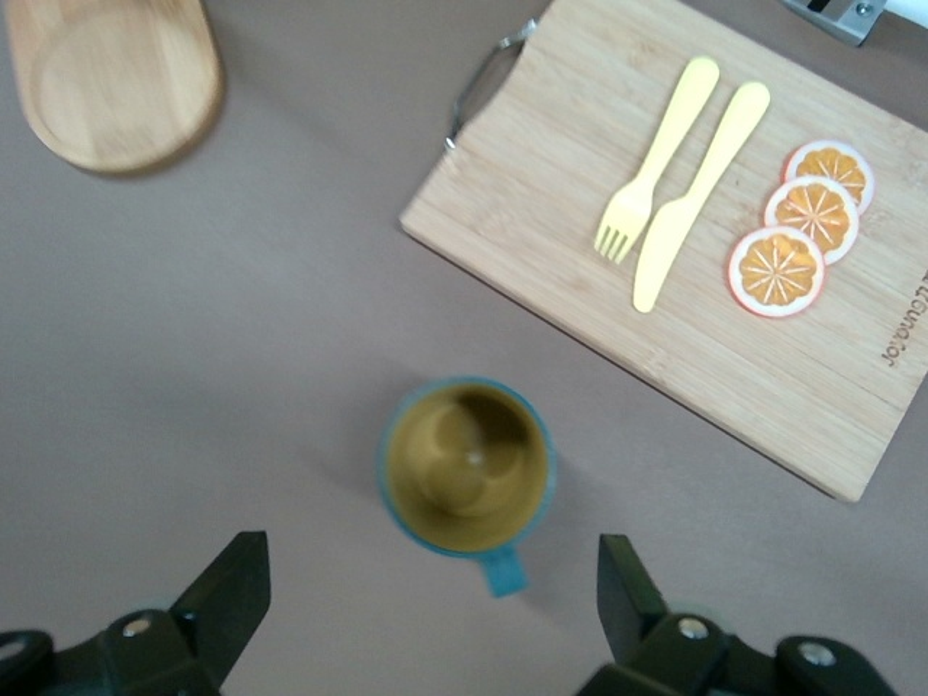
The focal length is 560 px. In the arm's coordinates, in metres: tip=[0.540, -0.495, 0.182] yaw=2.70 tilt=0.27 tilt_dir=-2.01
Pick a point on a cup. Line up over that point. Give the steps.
Cup: pixel (467, 467)
Spot straight below the gripper: (455, 509)
Error right in the picture ≈ 0.008 m
Error up in the picture ≈ 0.025 m
Picture right, in the arm's axes = (cos(yaw), sin(yaw)) = (cos(2.70), sin(2.70)) = (-0.904, 0.427)
Picture up, in the arm's axes = (-sin(yaw), cos(yaw)) = (-0.427, -0.904)
Move = error right × picture right + error up × picture up = 0.008 × (-0.904, 0.427) + 0.025 × (-0.427, -0.904) = (-0.018, -0.019) m
Goal = tip + move = (0.540, -0.495) + (-0.018, -0.019) = (0.522, -0.514) m
Distance to move = √((-0.018)² + (-0.019)²) = 0.026 m
Already lined up (within 0.02 m)? 0.026 ≥ 0.02, so no
